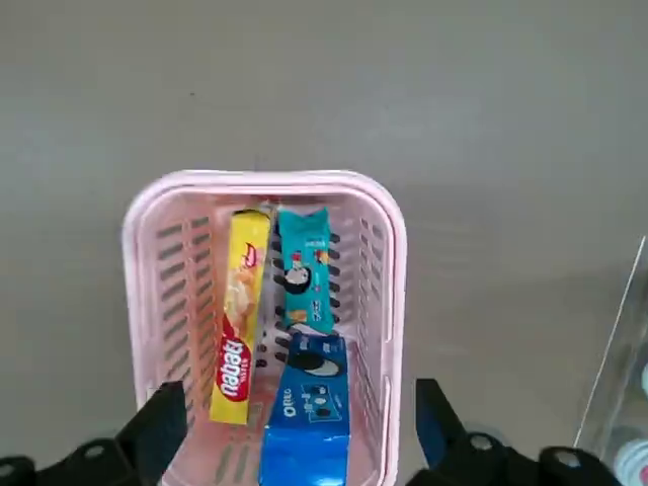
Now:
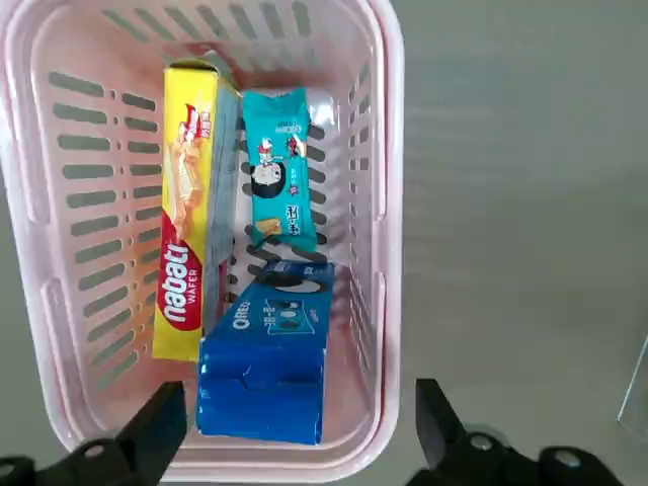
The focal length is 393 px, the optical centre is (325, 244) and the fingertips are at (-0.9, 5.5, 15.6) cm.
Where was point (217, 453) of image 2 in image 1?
out of view
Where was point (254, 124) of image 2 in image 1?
[288, 236]
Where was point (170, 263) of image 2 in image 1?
[228, 353]
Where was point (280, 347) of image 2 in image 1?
[320, 435]
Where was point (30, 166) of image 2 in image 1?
[146, 301]
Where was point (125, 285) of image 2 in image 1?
[189, 366]
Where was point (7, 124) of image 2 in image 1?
[135, 275]
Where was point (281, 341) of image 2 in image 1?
[319, 429]
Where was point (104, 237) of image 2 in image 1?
[180, 334]
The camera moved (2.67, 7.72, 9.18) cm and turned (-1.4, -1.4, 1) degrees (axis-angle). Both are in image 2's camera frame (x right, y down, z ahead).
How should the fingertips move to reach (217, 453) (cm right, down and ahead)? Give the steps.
Match in image 1: out of view, so can't triangulate
Depth ≈ 23.3 cm
Right of the camera = (x - centre x) × depth / focal length = (217 - 325) × 23.3 / 393 = -6.4 cm
Down from the camera = (y - centre y) × depth / focal length = (453 - 244) × 23.3 / 393 = 12.4 cm
Offset = (right, down, depth) - fingertips = (-6.4, 12.4, 23.3) - (-0.9, 5.5, 15.6) = (-5.5, 6.9, 7.7) cm
Is that point where the fingertips would close? no
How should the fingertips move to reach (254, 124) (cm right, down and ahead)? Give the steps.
Match in image 1: (288, 236)
Lens distortion: small
With the camera's turn undone = (288, 236) rotated by (1.4, 1.4, -1) degrees = (297, 227)
Disparity in y = 227 - 124 = 103 px
Pixels from centre = 227 - 244 = -17 px
Depth = (focal length × move down - pixels from centre × move ahead) / disparity = (393 × 7.72 - (-17) × 9.18) / 103 = (3033.96 - (-156.06)) / 103 = 3190.02 / 103 = 31.0 cm
Right of the camera = (x - centre x) × depth / focal length = (254 - 325) × 31.0 / 393 = -5.6 cm
Down from the camera = (y - centre y) × depth / focal length = (124 - 244) × 31.0 / 393 = -9.5 cm
Offset = (right, down, depth) - fingertips = (-5.6, -9.5, 31.0) - (-0.9, 5.5, 15.6) = (-4.7, -15.0, 15.4) cm
Is that point where the fingertips would close? no
